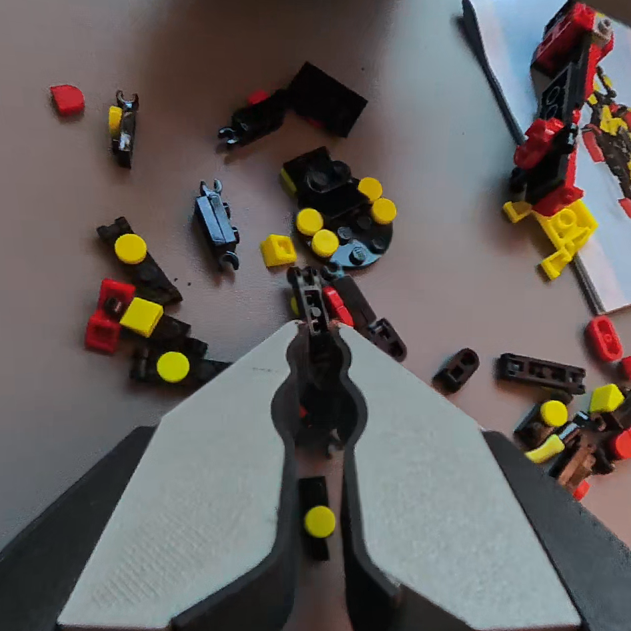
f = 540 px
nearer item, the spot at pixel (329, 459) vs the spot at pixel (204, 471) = spot at pixel (204, 471)
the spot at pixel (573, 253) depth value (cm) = 19
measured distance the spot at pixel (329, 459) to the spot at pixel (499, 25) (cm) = 18
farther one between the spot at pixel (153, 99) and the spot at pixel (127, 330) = spot at pixel (153, 99)
